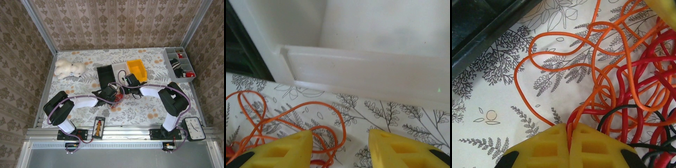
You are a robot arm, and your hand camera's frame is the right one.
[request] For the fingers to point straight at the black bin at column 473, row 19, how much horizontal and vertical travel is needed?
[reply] Left: 1.9in, up: 2.4in.
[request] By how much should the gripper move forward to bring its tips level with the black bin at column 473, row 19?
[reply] ~0.6in.
